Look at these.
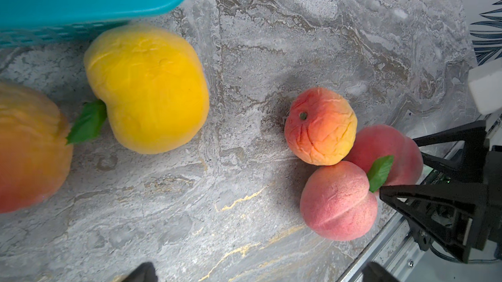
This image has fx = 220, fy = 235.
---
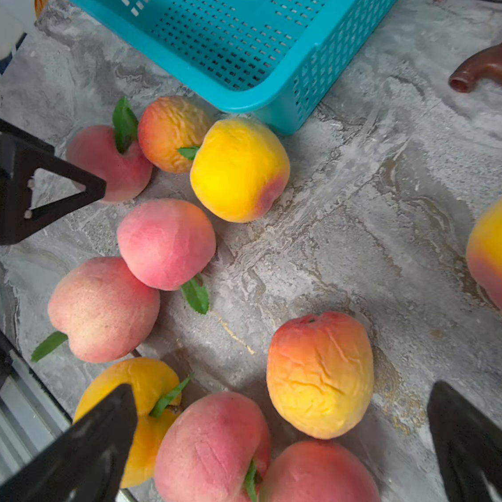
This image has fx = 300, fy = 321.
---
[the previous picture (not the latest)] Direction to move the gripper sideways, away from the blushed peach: left.
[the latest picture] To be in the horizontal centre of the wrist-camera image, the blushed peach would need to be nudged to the right.
